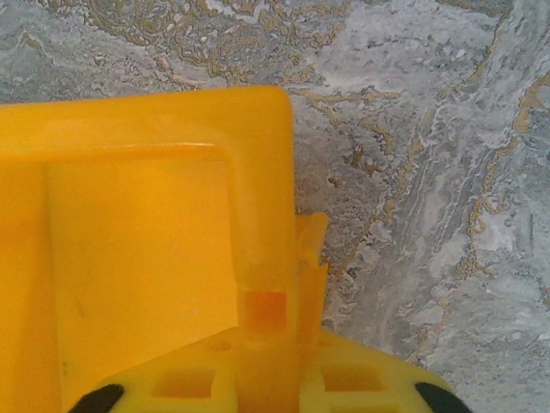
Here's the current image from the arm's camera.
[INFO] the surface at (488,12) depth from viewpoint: 11.7cm
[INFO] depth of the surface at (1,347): 12.8cm
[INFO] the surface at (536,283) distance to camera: 12.7cm
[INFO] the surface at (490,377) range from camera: 13.4cm
